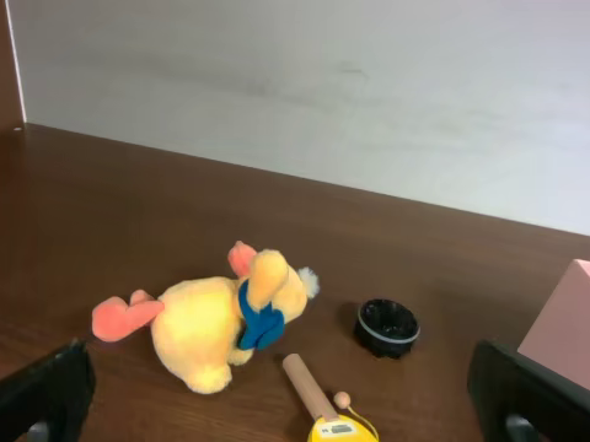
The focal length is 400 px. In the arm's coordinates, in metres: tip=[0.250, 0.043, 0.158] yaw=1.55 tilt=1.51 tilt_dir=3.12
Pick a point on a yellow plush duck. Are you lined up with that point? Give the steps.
Yellow plush duck: pixel (221, 317)
Where the gripper would land if it went straight down: below the picture
Gap right in the picture ~ -0.026 m
Gap up in the picture ~ 0.134 m
Picture right, in the arm's axes = (cos(yaw), sin(yaw)) = (cos(1.55), sin(1.55)) = (0.021, 1.000)
Picture up, in the arm's axes = (-sin(yaw), cos(yaw)) = (-1.000, 0.021)
Move = gap right * picture right + gap up * picture up = -0.026 * (0.021, 1.000) + 0.134 * (-1.000, 0.021) = (-0.135, -0.023) m
Target = tip + move = (0.250, 0.043) + (-0.135, -0.023) = (0.115, 0.020) m
Length of the move = sqrt((-0.135)**2 + (-0.023)**2) = 0.137 m
Lined up (within 0.02 m)? 0.137 >= 0.02, so no
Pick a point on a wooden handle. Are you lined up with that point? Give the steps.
Wooden handle: pixel (314, 398)
Where the gripper would land if it went straight down: below the picture
Gap right in the picture ~ 0.044 m
Gap up in the picture ~ 0.112 m
Picture right, in the arm's axes = (cos(yaw), sin(yaw)) = (cos(1.55), sin(1.55)) = (0.021, 1.000)
Picture up, in the arm's axes = (-sin(yaw), cos(yaw)) = (-1.000, 0.021)
Move = gap right * picture right + gap up * picture up = 0.044 * (0.021, 1.000) + 0.112 * (-1.000, 0.021) = (-0.111, 0.046) m
Target = tip + move = (0.250, 0.043) + (-0.111, 0.046) = (0.139, 0.089) m
Length of the move = sqrt((-0.111)**2 + 0.046**2) = 0.120 m
Lined up (within 0.02 m)? 0.120 >= 0.02, so no
